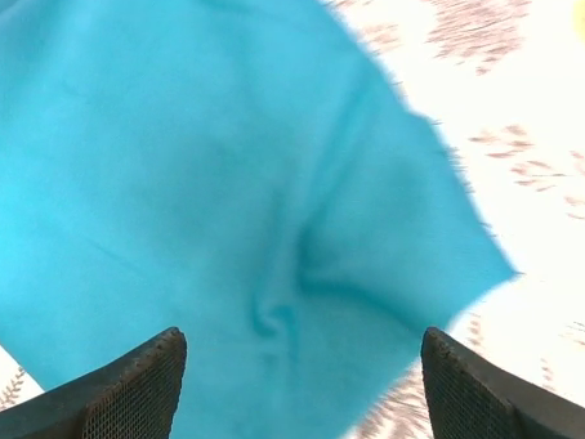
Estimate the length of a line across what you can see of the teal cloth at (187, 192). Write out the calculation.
Real size ≈ 22.1 cm
Edges: (18, 361), (350, 32)
Apparent size = sqrt((350 - 18)^2 + (361 - 32)^2) = 467 px
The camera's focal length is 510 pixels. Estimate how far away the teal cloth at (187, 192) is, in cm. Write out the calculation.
Distance = focal length * real size / apparent size = 510 * 22.1 / 467 = 24.1 cm
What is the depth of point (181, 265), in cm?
23.0
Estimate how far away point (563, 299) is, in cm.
23.5
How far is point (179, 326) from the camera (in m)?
0.230
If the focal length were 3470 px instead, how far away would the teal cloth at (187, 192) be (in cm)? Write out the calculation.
Distance = focal length * real size / apparent size = 3470 * 22.1 / 467 = 164.2 cm
